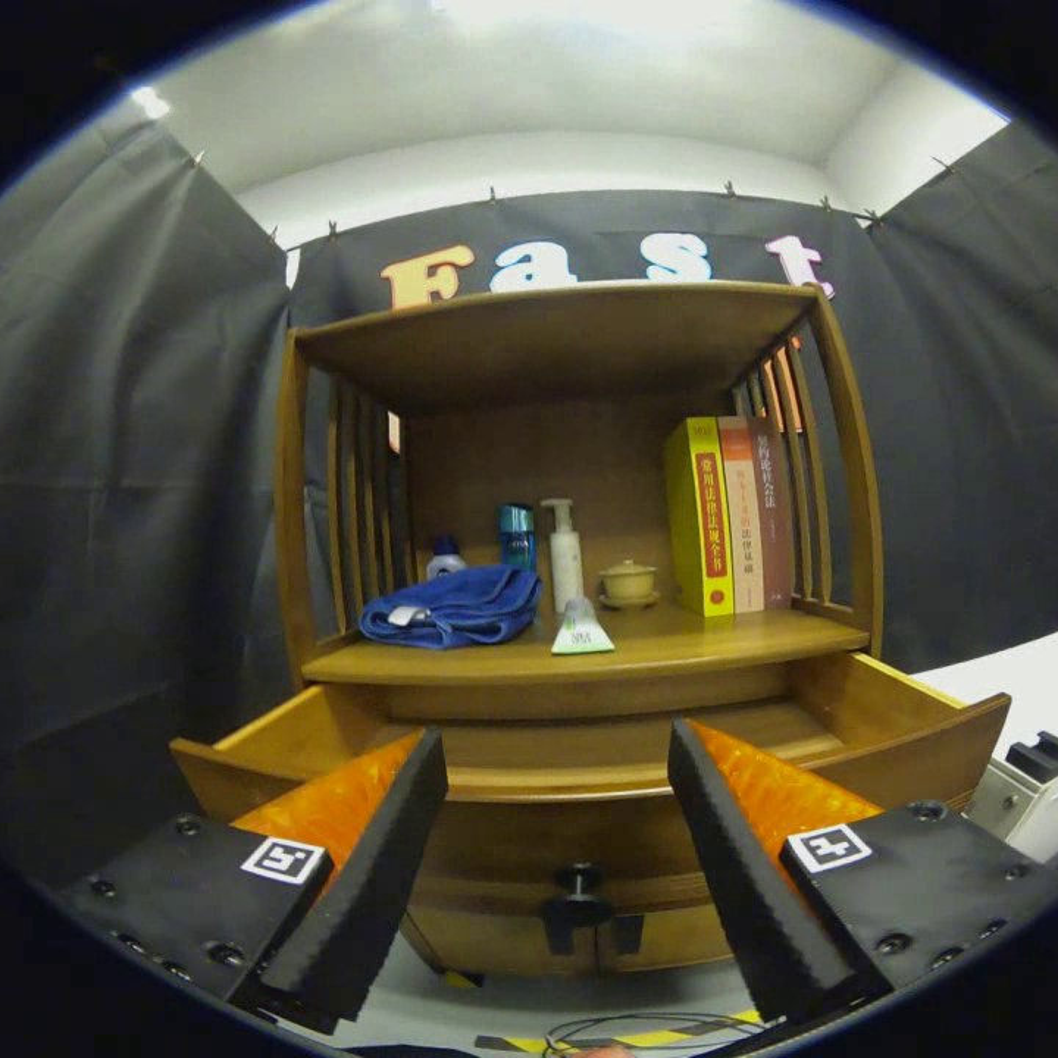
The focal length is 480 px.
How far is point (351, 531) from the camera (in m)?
0.555
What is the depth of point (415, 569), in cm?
74.2
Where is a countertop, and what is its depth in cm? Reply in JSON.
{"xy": [686, 634], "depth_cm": 49.9}
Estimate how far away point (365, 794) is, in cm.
10.4
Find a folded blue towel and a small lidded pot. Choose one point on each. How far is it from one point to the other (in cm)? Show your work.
Folded blue towel: pixel (456, 606), depth ~ 51.0 cm
Small lidded pot: pixel (628, 582), depth ~ 66.9 cm
Difference in the image plane ~ 21.1 cm
Depth difference = 66.9 - 51.0 = 15.9 cm
Distance = sqrt(difference in the image plane**2 + depth difference**2) = sqrt(21.1**2 + 15.9**2) = 26.4 cm
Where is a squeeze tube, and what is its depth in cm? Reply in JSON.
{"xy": [581, 629], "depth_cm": 48.6}
